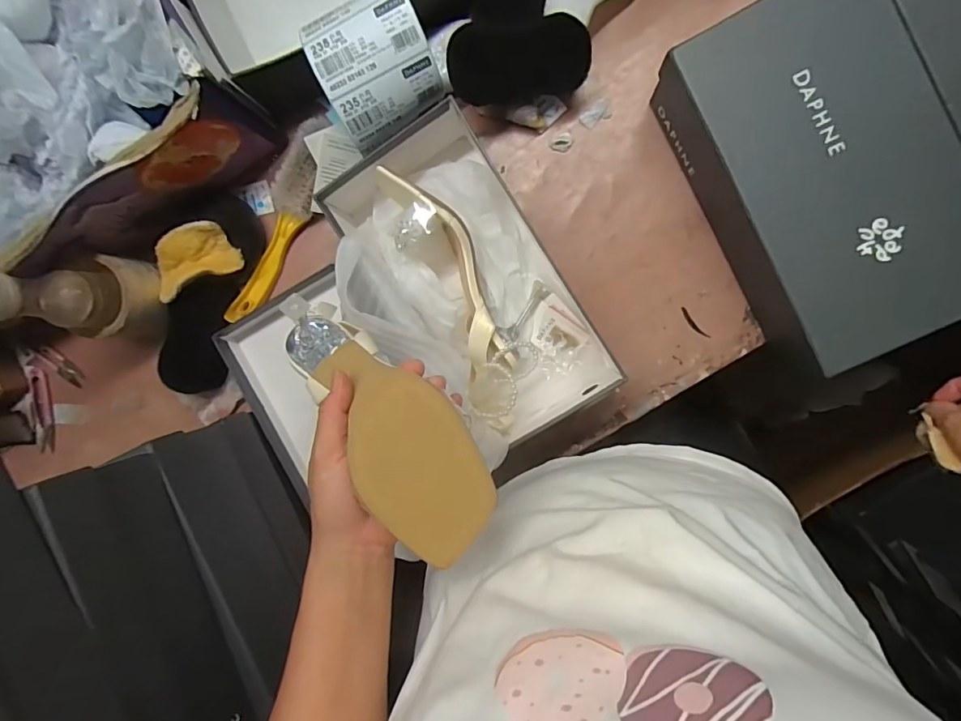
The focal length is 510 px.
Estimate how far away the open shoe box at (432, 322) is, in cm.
48.3
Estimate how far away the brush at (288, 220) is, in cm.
54.5
